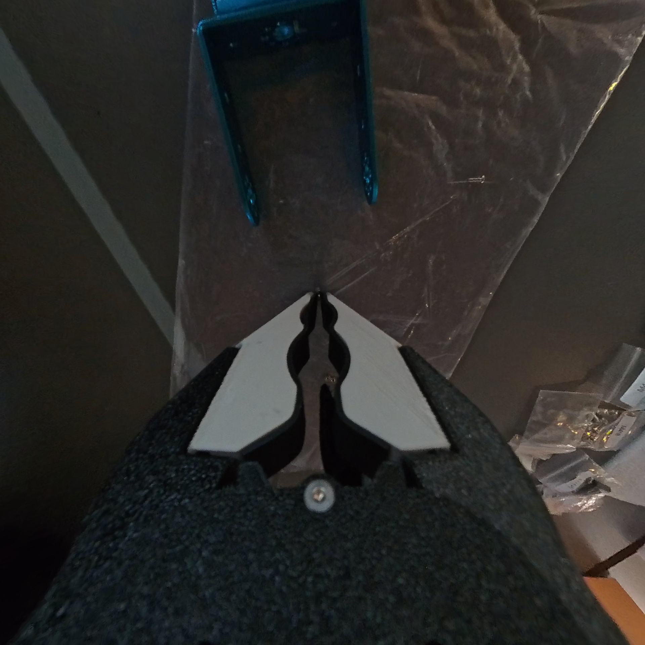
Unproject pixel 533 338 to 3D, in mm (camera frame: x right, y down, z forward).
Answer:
(134, 10, 172)

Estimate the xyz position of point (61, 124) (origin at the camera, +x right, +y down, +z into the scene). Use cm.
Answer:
(-11.4, -8.7, 11.8)

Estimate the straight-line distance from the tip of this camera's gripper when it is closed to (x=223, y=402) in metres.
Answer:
0.090

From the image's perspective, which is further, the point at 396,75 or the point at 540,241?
the point at 540,241

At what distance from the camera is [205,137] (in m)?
0.122

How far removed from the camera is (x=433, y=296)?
0.518 feet

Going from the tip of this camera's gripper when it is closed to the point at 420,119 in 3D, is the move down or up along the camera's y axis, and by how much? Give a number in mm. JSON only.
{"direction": "up", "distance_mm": 77}

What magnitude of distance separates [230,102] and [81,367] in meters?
0.172

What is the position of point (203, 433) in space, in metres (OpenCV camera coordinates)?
(-0.029, 0.028, 0.067)

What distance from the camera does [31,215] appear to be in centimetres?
13.2

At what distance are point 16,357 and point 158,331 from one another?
3.51 inches

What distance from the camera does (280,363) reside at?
0.088 meters

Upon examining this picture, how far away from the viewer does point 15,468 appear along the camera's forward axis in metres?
0.200

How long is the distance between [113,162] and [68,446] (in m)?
0.196

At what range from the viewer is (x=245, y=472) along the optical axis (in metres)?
0.058

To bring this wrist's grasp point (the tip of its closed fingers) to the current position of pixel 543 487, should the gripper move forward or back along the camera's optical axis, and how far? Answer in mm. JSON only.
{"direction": "forward", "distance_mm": 75}

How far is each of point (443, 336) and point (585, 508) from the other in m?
0.225

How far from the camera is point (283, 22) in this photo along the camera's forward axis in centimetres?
9.4

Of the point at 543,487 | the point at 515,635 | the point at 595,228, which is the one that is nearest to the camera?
the point at 515,635

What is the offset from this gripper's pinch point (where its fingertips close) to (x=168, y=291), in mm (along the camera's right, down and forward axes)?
(-85, -2, -2)

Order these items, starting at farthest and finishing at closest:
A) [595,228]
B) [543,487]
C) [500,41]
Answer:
1. [543,487]
2. [595,228]
3. [500,41]

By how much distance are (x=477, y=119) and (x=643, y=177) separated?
9.3cm

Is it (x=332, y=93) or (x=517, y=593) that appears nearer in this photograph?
(x=517, y=593)

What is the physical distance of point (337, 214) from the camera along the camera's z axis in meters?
0.138

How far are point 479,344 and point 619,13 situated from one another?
154mm

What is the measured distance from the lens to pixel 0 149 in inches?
4.76

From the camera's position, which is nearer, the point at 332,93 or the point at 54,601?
the point at 54,601
